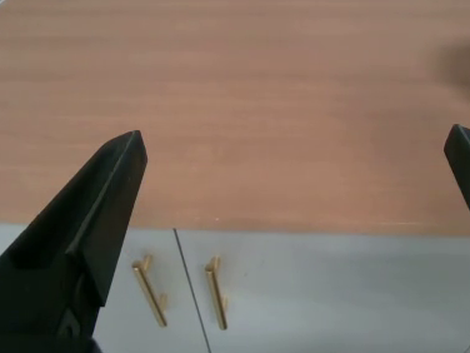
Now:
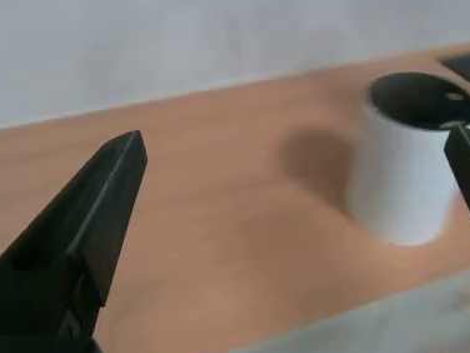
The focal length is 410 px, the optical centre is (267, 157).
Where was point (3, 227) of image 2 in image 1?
[132, 61]
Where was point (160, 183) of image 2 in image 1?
[295, 57]
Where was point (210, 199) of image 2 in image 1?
[347, 81]
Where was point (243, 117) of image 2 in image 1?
[401, 19]
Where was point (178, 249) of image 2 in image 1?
[299, 115]
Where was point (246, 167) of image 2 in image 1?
[396, 62]
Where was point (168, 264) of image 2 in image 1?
[285, 126]
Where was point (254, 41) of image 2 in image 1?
out of view
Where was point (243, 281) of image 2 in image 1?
[369, 160]
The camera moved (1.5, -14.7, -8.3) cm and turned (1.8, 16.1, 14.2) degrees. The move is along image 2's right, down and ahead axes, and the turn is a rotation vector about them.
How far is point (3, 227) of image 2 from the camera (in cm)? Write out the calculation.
Same point in image 1: (132, 61)
Lens distortion: small
With the camera's turn undone = (132, 61) rotated by (-1.8, -16.1, -14.2) degrees = (-33, 118)
Parallax in y = 118 - 227 = -109 px
Pixels from centre = 118 - 157 = -39 px
Depth = (focal length · move down - pixels from centre · move ahead) / parallax = (410 · (-14.7) - (-39) · (-8.3)) / (-109) = (-6027 - 323.7) / (-109) = -6350.7 / (-109) = 58.3 cm
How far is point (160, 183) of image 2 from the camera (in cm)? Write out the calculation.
Same point in image 1: (295, 57)
Lens distortion: small
With the camera's turn undone = (295, 57) rotated by (-1.8, -16.1, -14.2) degrees = (155, 78)
Parallax in y = 78 - 183 = -105 px
Pixels from centre = 78 - 157 = -79 px
Depth = (focal length · move down - pixels from centre · move ahead) / parallax = (410 · (-14.7) - (-79) · (-8.3)) / (-105) = (-6027 - 655.7) / (-105) = -6682.7 / (-105) = 63.6 cm
